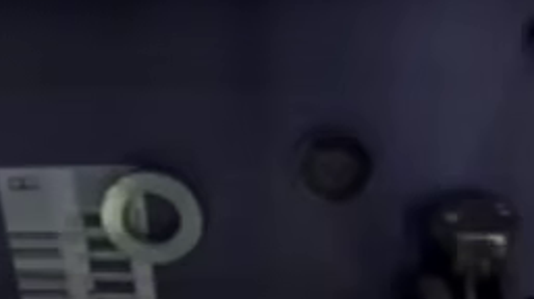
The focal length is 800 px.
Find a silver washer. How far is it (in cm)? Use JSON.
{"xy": [136, 185], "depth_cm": 17.3}
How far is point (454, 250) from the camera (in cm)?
16.8
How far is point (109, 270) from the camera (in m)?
0.186
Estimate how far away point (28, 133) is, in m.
0.170
